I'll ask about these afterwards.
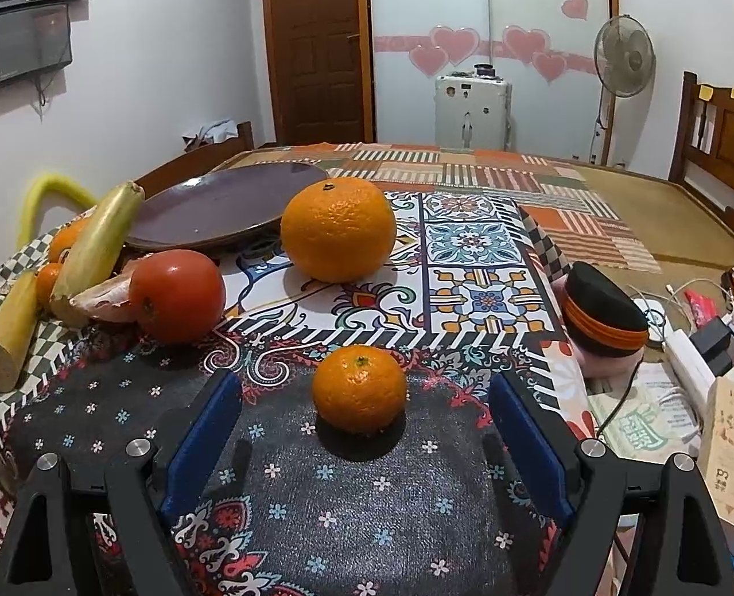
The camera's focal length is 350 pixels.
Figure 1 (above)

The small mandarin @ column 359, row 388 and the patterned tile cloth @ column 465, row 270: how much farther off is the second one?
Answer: around 10.0 centimetres
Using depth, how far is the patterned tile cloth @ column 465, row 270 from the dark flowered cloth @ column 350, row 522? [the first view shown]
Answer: around 16.1 centimetres
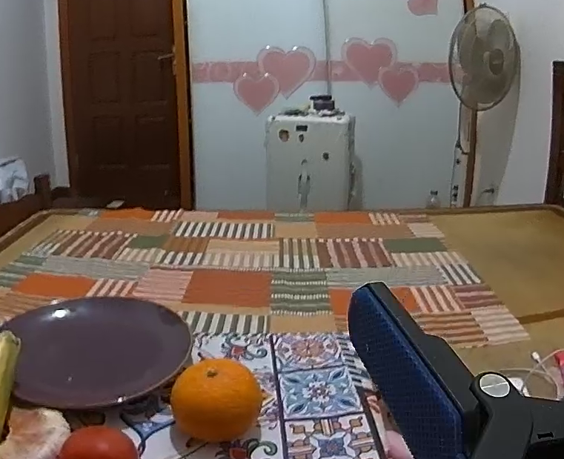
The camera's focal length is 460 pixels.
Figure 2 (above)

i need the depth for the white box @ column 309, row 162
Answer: around 191.3 centimetres
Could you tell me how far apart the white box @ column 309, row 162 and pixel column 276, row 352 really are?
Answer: around 152.9 centimetres
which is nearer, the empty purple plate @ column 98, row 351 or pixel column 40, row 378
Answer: pixel column 40, row 378
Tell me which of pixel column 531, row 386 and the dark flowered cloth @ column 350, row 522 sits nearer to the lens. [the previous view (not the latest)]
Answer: the dark flowered cloth @ column 350, row 522
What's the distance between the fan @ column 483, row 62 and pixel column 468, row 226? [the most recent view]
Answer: around 73.8 centimetres
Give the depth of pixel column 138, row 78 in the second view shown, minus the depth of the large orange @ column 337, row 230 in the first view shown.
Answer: 250.8 centimetres
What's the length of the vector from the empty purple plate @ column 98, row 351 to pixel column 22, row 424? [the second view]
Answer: around 12.8 centimetres
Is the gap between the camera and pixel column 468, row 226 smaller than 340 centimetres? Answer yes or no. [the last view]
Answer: yes
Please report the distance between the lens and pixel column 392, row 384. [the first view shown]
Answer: around 11.7 centimetres
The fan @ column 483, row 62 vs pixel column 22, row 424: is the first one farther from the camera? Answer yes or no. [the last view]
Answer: yes
